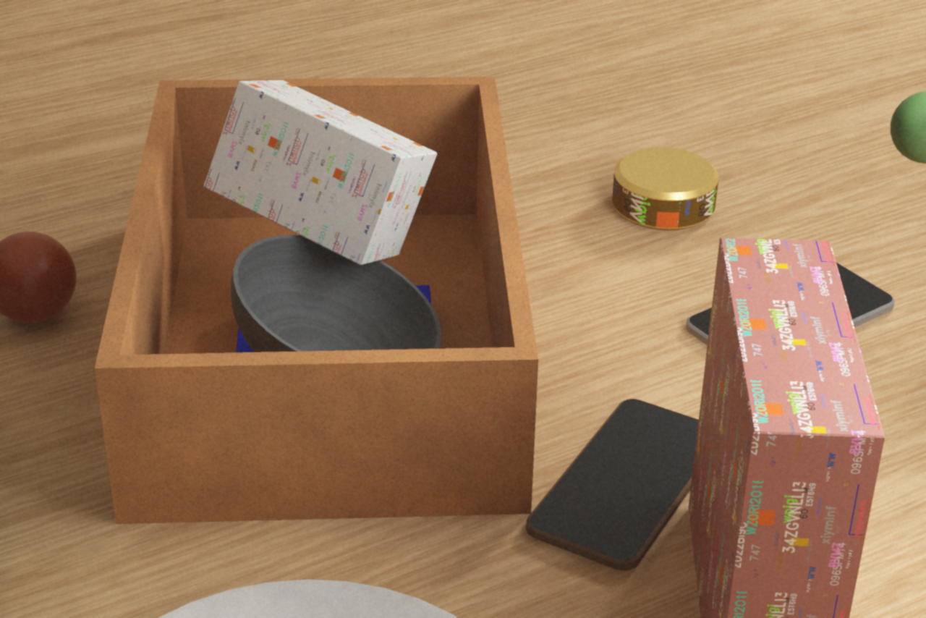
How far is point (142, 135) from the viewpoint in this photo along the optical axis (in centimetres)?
145.6

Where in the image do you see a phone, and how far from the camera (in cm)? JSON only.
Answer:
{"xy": [621, 486], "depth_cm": 105.3}

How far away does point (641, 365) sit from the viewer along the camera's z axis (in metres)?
1.178

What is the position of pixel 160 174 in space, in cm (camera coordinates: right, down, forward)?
(-21.5, -9.6, 117.5)

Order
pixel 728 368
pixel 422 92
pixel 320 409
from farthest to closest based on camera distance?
pixel 422 92 > pixel 320 409 > pixel 728 368

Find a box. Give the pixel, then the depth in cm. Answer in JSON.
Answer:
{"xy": [319, 170], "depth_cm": 111.8}

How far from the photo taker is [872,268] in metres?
1.289

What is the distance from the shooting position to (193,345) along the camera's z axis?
46.68 inches

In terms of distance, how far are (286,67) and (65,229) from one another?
336 mm

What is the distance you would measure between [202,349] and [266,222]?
0.592ft

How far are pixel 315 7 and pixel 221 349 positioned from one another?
61.3 cm

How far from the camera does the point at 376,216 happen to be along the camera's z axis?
3.632ft

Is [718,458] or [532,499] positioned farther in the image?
[532,499]

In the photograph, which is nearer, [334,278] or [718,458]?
[718,458]

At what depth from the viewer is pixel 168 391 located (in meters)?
0.975

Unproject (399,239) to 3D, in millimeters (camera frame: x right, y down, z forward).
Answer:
(-45, -49, 1162)

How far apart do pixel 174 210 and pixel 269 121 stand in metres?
0.160

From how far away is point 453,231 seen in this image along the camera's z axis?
4.334 ft

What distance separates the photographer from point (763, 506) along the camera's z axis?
813 mm
